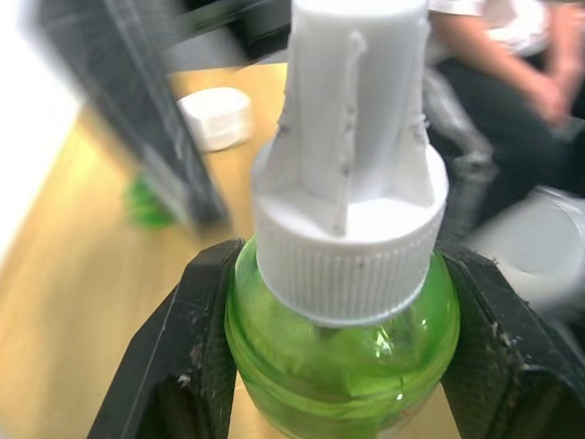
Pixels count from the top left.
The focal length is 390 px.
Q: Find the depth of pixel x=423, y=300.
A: 6.7 cm.
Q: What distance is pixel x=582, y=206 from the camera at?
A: 28.1 cm.
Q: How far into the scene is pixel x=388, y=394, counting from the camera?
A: 6.4 cm.
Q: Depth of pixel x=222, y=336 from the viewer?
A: 6.7 cm.
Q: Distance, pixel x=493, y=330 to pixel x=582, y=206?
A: 28.6 cm.
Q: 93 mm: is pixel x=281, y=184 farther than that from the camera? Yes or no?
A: No.
